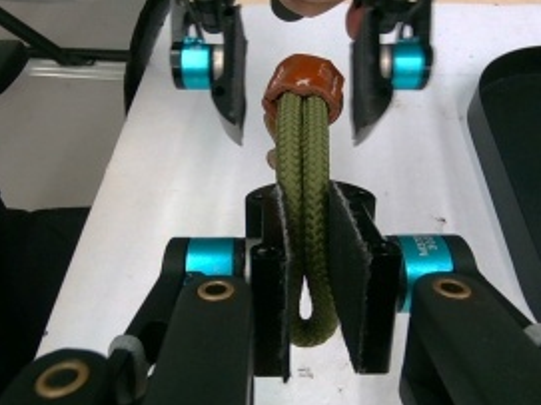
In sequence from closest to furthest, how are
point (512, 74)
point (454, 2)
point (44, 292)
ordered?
point (512, 74)
point (44, 292)
point (454, 2)

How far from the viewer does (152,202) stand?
32.8 cm

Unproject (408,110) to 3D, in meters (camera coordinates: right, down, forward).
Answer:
(0.121, -0.081, 0.385)

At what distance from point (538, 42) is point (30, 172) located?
126.5cm

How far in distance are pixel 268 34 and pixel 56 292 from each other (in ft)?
1.154

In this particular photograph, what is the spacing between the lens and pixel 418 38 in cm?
14.5

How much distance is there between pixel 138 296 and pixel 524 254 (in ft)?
0.805

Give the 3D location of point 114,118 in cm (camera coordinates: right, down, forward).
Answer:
(-49.9, -26.8, 137.9)

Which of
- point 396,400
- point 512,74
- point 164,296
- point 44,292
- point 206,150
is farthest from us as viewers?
point 44,292

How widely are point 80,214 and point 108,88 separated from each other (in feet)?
3.626

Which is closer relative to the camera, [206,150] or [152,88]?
[206,150]

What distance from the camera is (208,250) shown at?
0.086 m

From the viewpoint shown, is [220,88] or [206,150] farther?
[206,150]

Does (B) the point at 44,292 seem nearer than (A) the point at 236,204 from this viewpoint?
No

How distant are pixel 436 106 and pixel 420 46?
0.264m

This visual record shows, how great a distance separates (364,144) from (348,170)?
3.3cm

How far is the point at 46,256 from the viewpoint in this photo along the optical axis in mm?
458

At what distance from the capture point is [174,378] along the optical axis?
2.00 inches

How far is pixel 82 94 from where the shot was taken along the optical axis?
1.459m

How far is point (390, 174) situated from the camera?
0.338 meters

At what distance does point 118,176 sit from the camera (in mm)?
345

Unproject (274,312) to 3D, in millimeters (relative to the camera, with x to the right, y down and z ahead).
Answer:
(1, 20, 78)

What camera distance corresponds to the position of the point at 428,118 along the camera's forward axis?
377 millimetres
